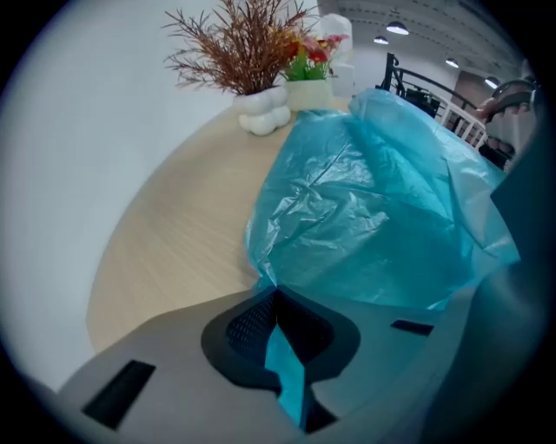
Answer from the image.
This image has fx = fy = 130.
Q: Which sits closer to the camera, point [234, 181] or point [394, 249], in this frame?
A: point [394, 249]
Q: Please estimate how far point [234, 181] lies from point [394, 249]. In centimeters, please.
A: roughly 22.3 centimetres
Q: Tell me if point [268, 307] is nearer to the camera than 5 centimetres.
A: No
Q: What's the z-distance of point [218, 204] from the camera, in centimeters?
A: 16.9 centimetres or so.
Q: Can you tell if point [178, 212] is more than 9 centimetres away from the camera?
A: Yes
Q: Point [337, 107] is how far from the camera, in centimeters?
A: Estimated at 26.1 centimetres.
